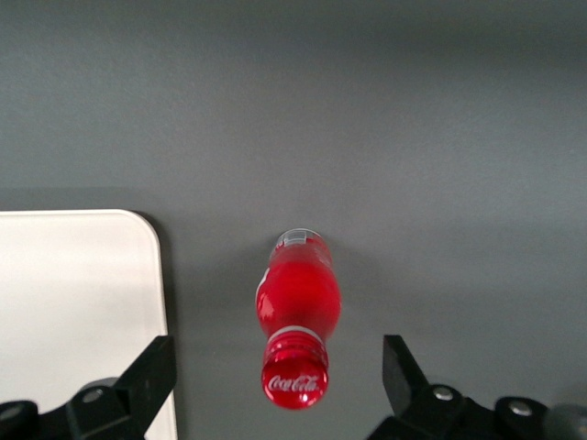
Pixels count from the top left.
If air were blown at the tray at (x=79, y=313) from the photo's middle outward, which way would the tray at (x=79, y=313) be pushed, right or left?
left
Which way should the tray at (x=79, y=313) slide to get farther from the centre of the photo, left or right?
left
